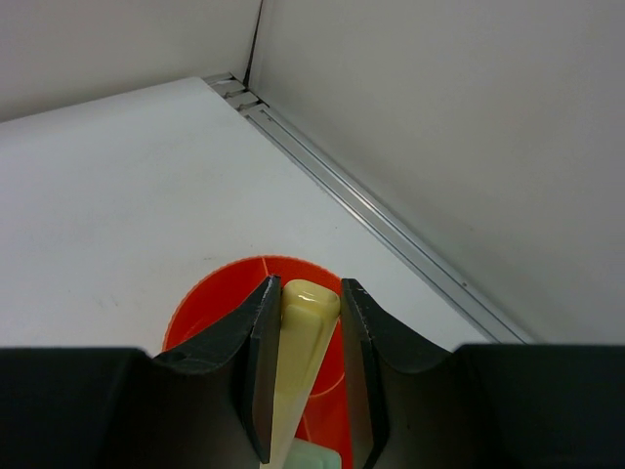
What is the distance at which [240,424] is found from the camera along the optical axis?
0.223 feet

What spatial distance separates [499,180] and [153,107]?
1.428 feet

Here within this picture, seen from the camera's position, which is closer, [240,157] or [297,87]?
[240,157]

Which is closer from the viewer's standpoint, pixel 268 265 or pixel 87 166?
pixel 268 265

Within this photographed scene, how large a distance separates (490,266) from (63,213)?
515mm

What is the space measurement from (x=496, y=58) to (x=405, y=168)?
0.585ft

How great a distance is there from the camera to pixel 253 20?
55.8cm

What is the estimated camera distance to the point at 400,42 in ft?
1.526

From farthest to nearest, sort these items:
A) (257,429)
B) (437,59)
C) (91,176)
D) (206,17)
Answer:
(206,17) > (437,59) > (91,176) > (257,429)

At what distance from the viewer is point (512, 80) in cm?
41.2

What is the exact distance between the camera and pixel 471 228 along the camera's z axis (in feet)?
1.724

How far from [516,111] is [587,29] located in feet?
0.305

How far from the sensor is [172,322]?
0.758ft

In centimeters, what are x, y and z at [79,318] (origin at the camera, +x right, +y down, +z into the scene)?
(-17.9, 6.7, 29.8)

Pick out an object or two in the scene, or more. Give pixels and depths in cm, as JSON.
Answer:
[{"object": "round orange cup", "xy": [210, 308], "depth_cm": 26.1}, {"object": "pale yellow marker", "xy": [310, 337], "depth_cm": 13.6}]

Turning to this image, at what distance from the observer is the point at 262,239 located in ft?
1.326

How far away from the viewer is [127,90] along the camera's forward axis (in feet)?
1.561

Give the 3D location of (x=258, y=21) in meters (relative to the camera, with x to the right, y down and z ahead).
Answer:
(-0.076, -0.316, 0.573)
